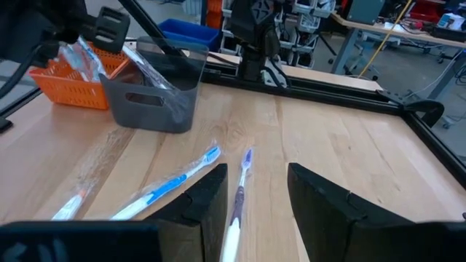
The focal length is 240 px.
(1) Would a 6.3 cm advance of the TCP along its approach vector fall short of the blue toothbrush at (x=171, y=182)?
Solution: Yes
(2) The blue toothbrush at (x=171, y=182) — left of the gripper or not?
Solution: Yes
